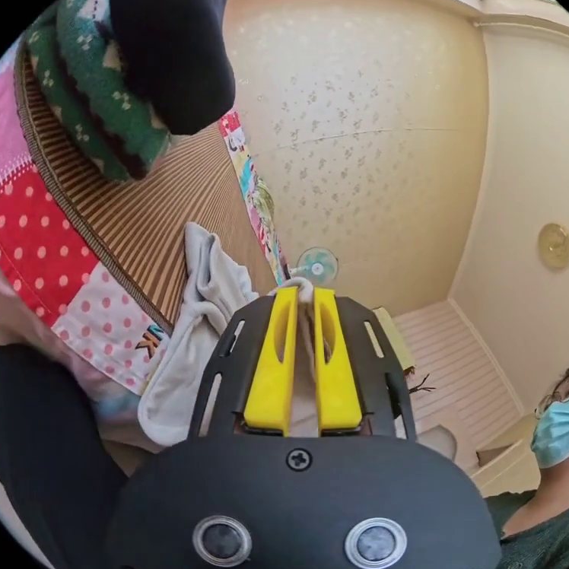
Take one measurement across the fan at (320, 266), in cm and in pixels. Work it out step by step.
Physical span ≈ 36.3 cm
Endpoints: (299, 259), (337, 273)
Span in pixels = √((337 - 299)² + (273 - 259)²) = 40 px
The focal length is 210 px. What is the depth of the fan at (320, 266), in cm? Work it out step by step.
Depth = focal length · physical span / span in pixels = 210 · 36.3 / 40 = 190.6 cm
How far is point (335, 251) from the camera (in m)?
2.161
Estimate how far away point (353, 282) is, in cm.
251.8
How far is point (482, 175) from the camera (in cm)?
173.6
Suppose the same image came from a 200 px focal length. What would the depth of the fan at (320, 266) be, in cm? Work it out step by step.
Depth = focal length · physical span / span in pixels = 200 · 36.3 / 40 = 181.5 cm
